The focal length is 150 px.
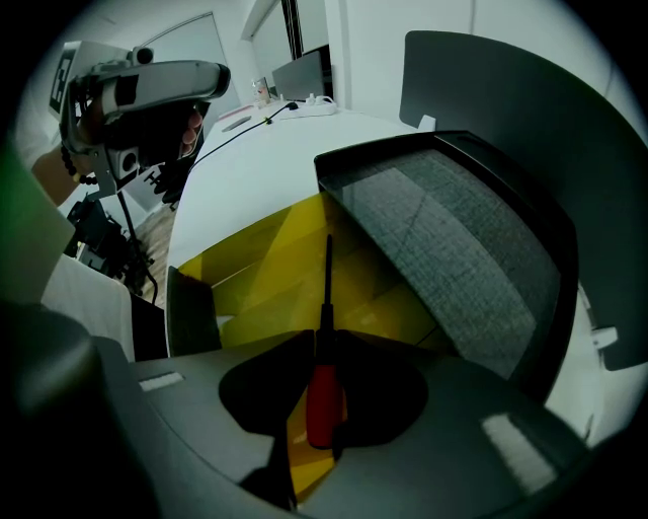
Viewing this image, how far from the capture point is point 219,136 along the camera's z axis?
1.736 feet

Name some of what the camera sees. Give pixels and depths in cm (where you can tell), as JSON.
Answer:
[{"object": "screwdriver", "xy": [321, 399]}, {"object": "open yellow drawer", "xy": [264, 274], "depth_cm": 14.5}]

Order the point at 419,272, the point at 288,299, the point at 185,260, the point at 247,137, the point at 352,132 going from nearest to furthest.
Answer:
the point at 419,272 → the point at 288,299 → the point at 185,260 → the point at 352,132 → the point at 247,137

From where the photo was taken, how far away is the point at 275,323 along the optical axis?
12.2cm

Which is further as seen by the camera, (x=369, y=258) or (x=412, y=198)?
(x=369, y=258)

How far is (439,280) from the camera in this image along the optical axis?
0.221 ft

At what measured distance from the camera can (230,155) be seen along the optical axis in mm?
330

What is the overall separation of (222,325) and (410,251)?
0.555 feet

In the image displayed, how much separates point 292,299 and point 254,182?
0.214 m

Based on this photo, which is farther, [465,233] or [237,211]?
[237,211]

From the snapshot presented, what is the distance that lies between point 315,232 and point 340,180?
6.1 cm

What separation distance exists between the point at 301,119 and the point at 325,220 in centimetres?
51.9

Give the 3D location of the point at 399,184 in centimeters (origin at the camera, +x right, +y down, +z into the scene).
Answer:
(5.6, -5.5, 10.4)

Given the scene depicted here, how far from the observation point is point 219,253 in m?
0.120

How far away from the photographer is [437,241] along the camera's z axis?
0.078 metres

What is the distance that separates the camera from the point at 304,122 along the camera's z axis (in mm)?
389

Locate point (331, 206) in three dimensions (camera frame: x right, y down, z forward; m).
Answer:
(0.006, -0.047, 0.139)

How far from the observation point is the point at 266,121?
0.468m
